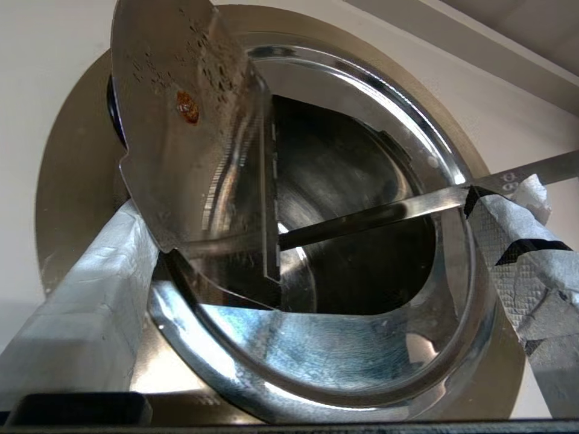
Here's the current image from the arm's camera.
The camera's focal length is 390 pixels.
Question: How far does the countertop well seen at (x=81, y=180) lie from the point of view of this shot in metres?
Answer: 0.160 m.

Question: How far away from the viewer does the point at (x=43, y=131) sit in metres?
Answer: 0.166 m.

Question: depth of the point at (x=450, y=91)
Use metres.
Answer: 0.327 m.

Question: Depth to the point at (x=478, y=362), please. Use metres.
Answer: 0.213 m.

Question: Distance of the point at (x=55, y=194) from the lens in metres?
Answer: 0.155 m.

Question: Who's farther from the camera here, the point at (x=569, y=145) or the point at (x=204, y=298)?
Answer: The point at (x=569, y=145).

